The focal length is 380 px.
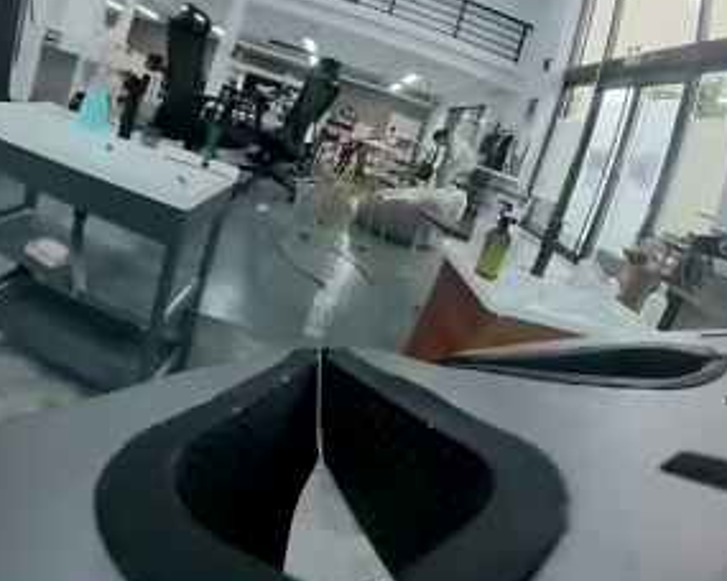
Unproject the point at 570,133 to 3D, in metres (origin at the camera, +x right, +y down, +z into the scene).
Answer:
(3.101, -2.106, 5.057)

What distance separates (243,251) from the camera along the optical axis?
1771 mm

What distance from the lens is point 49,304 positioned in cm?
103.5

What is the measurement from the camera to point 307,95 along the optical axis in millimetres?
2456

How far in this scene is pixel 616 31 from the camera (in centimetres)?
411.7

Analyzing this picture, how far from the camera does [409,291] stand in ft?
6.86

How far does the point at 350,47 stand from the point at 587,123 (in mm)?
4082

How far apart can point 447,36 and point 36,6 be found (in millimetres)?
6004

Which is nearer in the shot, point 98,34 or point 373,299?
point 373,299

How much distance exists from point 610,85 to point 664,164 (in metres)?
1.60

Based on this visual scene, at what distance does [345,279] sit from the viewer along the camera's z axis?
6.343 ft

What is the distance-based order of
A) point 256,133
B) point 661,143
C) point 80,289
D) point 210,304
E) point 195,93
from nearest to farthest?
point 80,289
point 210,304
point 195,93
point 256,133
point 661,143

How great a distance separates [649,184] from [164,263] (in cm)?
463.9

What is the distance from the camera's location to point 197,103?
5.842 feet

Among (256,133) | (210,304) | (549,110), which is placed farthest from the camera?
(549,110)

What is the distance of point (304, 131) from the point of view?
261.6cm

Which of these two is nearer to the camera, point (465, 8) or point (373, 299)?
point (373, 299)

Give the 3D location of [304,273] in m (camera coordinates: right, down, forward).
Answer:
(-0.269, -0.071, 1.799)

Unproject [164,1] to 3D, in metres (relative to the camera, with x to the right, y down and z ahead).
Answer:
(-3.577, -5.001, 4.978)

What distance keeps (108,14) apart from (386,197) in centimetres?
410.3

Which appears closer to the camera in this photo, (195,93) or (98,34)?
(195,93)

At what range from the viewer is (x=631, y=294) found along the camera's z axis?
2738 millimetres

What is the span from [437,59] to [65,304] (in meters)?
6.48
